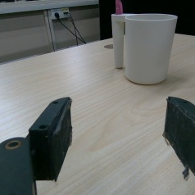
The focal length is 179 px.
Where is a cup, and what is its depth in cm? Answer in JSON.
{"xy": [150, 47], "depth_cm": 25.0}
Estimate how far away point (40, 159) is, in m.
0.071
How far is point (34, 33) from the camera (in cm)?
144.5
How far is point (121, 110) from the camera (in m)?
0.230
